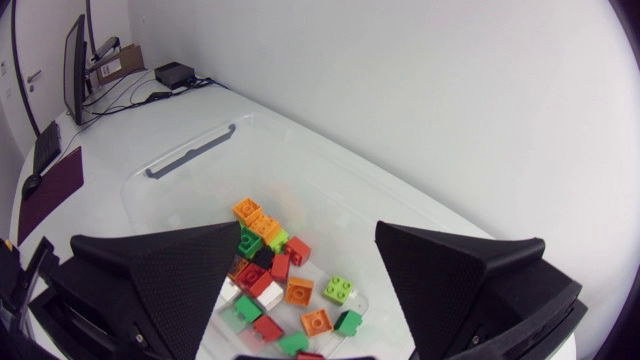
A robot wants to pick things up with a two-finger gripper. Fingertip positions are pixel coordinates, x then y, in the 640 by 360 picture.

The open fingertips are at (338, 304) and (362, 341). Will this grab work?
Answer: Yes

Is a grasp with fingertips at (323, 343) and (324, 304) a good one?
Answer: Yes

